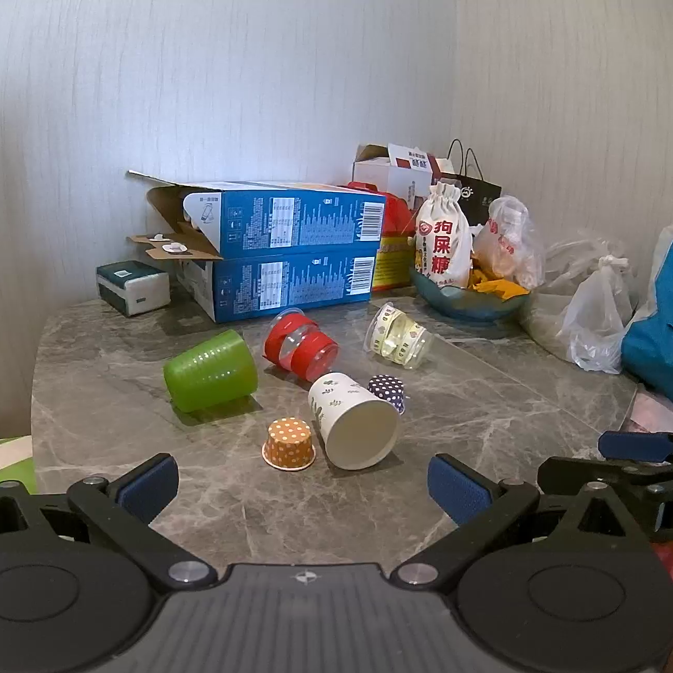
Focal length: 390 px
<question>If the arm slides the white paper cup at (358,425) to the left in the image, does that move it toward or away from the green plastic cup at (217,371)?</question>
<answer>toward</answer>
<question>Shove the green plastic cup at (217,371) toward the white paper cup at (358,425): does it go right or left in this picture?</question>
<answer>right</answer>
